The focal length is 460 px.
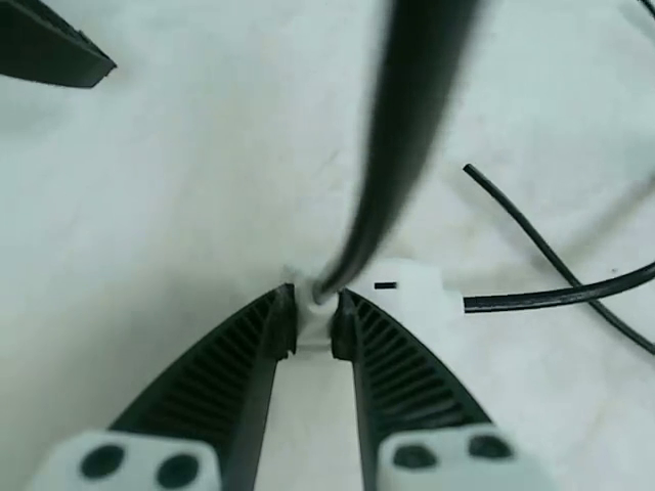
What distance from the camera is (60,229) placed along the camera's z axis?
15.3 cm

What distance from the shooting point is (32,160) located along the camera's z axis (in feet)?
0.526

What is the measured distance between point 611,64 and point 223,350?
0.213 m

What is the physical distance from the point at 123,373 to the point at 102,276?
3.2 centimetres

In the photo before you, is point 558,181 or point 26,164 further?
point 558,181

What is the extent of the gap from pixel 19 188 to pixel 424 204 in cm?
14.1

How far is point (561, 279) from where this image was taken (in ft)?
0.560

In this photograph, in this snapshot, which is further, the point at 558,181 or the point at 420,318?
the point at 558,181

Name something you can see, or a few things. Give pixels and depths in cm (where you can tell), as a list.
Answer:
- white plug (410, 292): 15.1 cm
- black cord (410, 113)

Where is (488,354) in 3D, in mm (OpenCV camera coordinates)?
(52, 37, 158)

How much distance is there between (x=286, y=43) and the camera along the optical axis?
191 mm

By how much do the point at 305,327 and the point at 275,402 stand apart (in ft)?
0.092

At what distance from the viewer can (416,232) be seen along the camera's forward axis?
0.170 metres

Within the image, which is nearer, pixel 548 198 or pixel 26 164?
pixel 26 164

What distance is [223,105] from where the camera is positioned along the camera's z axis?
0.581 ft

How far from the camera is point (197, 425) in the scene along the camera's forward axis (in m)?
0.084

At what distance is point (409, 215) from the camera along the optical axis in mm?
172

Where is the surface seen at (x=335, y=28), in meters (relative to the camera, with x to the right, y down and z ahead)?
(-0.001, -0.093, 0.197)
